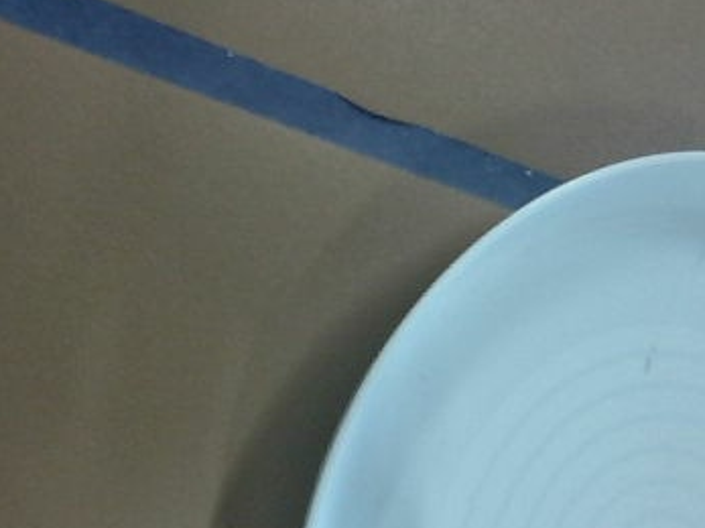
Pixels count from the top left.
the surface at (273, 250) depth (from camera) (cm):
17.3
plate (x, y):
(645, 506)
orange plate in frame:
Nope.
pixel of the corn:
Can't see any corn.
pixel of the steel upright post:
Not in frame.
